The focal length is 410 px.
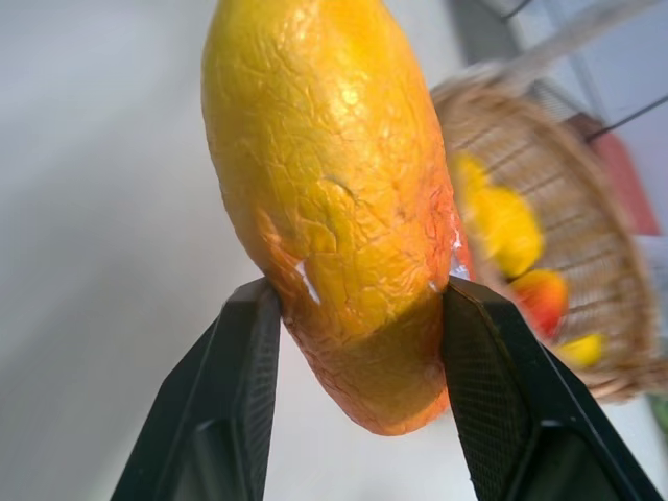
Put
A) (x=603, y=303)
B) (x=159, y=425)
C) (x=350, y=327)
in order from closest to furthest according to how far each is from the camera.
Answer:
(x=159, y=425)
(x=350, y=327)
(x=603, y=303)

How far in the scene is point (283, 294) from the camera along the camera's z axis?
0.266 feet

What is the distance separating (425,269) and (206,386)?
45mm

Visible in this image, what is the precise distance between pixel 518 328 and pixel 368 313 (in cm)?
2.6

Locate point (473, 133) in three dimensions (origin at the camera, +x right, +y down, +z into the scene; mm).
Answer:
(110, -88, 313)

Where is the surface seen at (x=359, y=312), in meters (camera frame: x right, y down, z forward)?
(0.006, 0.012, 0.079)

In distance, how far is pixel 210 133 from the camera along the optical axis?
73 mm

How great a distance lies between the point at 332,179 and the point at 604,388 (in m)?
0.24

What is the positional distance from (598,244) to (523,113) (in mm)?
117

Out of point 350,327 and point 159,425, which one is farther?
point 350,327

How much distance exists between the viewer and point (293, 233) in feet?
0.24

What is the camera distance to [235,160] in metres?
0.07

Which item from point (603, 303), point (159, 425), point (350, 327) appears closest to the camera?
point (159, 425)

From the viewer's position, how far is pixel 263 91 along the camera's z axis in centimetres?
6.7

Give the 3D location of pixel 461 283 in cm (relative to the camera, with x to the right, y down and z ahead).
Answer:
(2.7, 0.7, 8.4)

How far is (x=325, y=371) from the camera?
91 mm

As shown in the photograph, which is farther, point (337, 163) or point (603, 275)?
point (603, 275)

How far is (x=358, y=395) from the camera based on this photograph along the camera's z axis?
0.09 m

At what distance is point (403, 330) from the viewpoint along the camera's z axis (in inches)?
3.28

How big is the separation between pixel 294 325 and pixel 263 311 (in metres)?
0.01

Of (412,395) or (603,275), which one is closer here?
(412,395)

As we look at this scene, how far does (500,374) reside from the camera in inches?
2.57

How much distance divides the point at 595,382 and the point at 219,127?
0.25 meters
